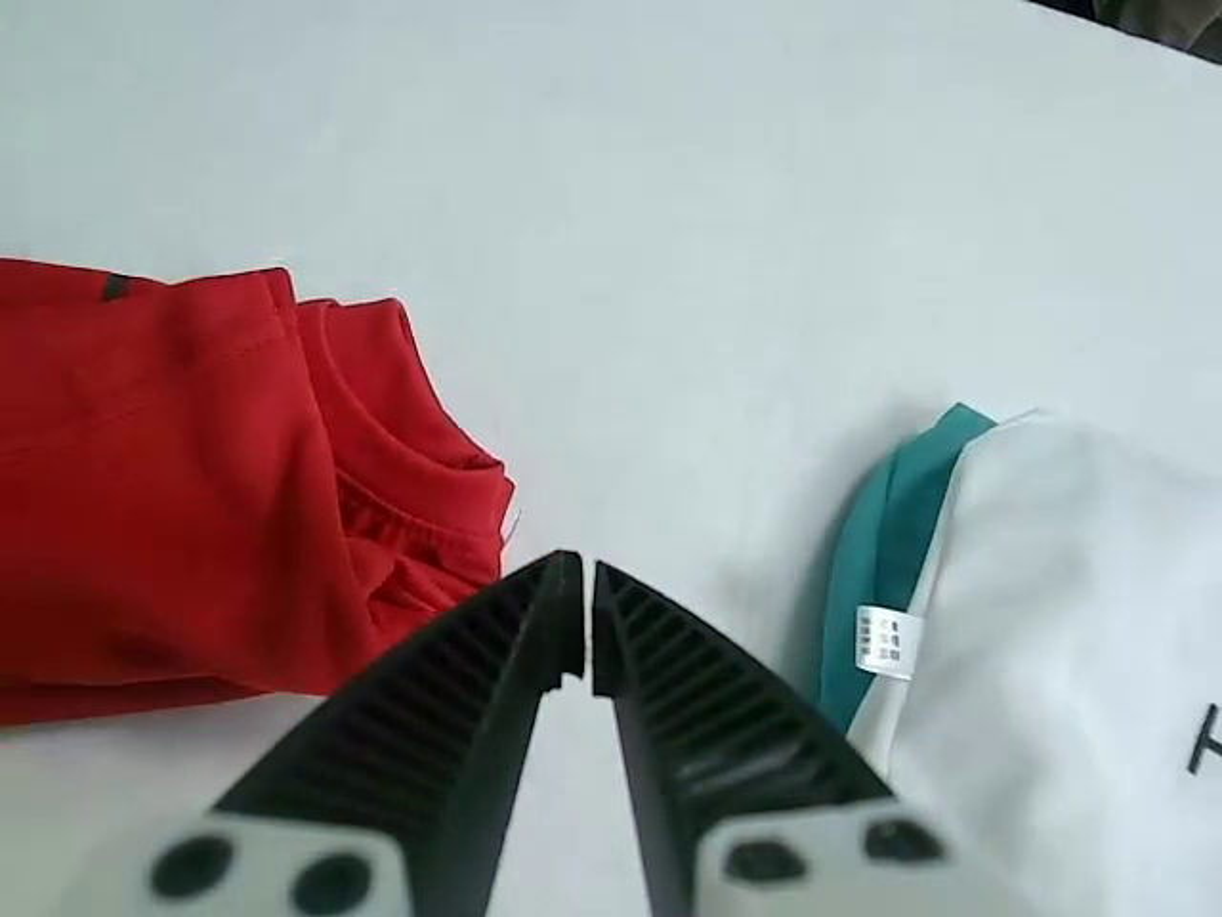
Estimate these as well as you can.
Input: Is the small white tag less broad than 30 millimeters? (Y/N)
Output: Y.
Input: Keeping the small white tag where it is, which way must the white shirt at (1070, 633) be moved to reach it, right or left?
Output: Left.
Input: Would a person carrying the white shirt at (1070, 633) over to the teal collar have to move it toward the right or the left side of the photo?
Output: Left.
